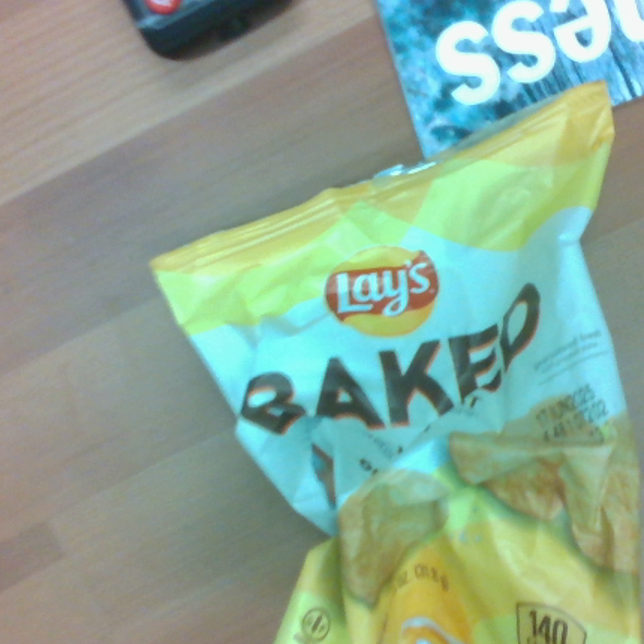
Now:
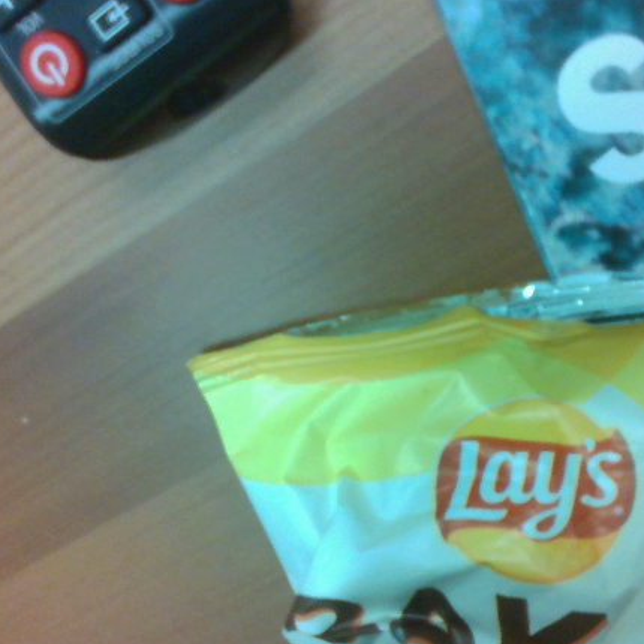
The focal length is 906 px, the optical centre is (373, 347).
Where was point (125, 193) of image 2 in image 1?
[166, 89]
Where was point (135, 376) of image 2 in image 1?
[158, 211]
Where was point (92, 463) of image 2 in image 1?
[120, 270]
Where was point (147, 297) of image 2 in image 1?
[173, 157]
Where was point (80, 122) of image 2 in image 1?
[169, 30]
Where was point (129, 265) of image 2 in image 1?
[163, 136]
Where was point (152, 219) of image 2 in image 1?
[182, 107]
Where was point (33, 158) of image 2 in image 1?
[106, 60]
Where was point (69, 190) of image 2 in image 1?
[128, 84]
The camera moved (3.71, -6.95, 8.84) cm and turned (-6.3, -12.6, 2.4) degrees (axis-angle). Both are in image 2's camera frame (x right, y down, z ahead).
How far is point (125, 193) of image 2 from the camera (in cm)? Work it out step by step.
Match in image 1: (166, 89)
Lens distortion: small
Without the rotation = (166, 89) rotated by (6.3, 12.6, -2.4) degrees = (352, -9)
Shift in x = 352 - 125 = 227 px
Pixels from centre = 352 - 373 = -21 px
Depth = (focal length · move right - pixels from centre · move ahead) / shift = (906 · 3.71 - (-21) · 8.84) / 227 = (3361.26 - (-185.64)) / 227 = 3546.9 / 227 = 15.6 cm
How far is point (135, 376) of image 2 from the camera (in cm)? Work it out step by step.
Match in image 1: (158, 211)
Lens distortion: small
Without the rotation = (158, 211) rotated by (6.3, 12.6, -2.4) degrees = (351, 117)
Shift in y = 117 - 376 = -259 px
Pixels from centre = 117 - 347 = -230 px
Depth = (focal length · move down - pixels from centre · move ahead) / shift = (906 · (-6.95) - (-230) · 8.84) / (-259) = (-6296.7 - (-2033.2)) / (-259) = -4263.5 / (-259) = 16.5 cm
